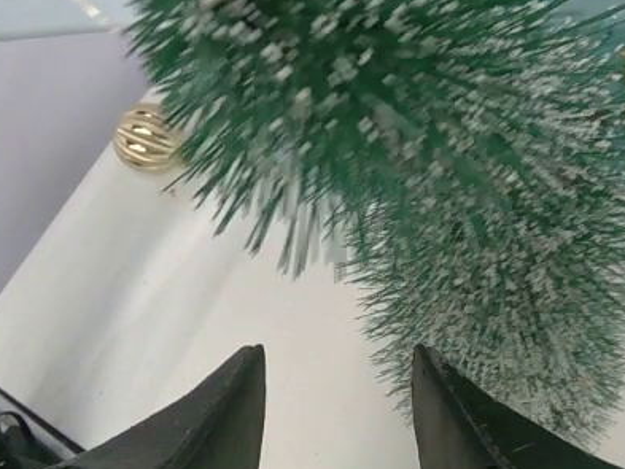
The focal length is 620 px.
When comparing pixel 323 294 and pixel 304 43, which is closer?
pixel 304 43

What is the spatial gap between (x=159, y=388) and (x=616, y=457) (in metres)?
0.383

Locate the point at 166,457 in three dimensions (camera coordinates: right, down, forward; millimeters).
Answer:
(-20, 30, 81)

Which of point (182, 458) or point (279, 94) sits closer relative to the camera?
point (182, 458)

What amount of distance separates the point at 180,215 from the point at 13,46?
0.280m

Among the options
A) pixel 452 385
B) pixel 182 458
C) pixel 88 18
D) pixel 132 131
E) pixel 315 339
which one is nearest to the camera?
pixel 182 458

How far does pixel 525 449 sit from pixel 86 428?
1.867ft

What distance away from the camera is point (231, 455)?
104mm

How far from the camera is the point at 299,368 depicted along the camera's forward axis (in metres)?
0.514

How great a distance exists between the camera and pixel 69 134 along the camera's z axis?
81.2cm

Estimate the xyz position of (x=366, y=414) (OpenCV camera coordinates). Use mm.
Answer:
(42, 138, 467)

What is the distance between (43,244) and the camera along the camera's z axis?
756 millimetres

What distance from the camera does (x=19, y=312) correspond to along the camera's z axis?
70.6 centimetres

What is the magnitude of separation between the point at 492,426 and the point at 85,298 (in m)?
0.644

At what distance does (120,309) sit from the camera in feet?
2.104

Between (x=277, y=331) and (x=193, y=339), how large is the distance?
0.089m

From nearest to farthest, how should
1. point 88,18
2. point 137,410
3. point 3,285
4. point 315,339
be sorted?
1. point 88,18
2. point 315,339
3. point 137,410
4. point 3,285

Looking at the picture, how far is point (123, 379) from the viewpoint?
589 millimetres

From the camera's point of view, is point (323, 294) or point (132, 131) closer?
point (323, 294)

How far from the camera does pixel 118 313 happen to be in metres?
0.638

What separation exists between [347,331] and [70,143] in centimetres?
49.2

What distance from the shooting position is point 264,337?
54.5 cm

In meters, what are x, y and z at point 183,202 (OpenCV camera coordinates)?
(-0.139, -0.033, 0.689)
